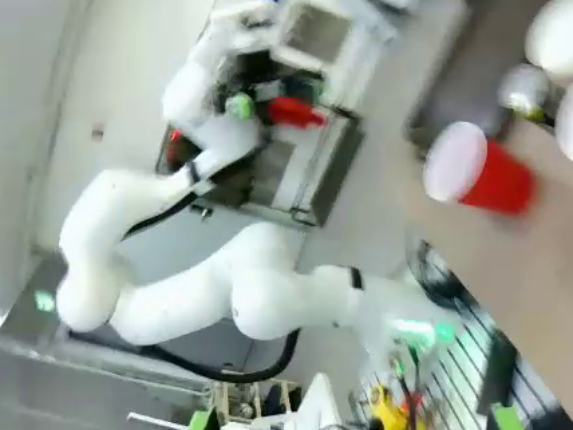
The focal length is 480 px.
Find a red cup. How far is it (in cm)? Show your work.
Position in the image: (469, 172)
Edge pixels: (474, 205), (487, 140)
Span in pixels = √((487 - 474)² + (205 - 140)²) = 66 px
Actual span ≈ 7.5 cm
Distance from the camera = focal length × actual span / span in pixels = 480 × 7.5 / 66 = 54.5 cm
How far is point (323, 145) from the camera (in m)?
3.52
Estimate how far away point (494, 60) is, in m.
0.70
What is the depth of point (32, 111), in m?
2.61
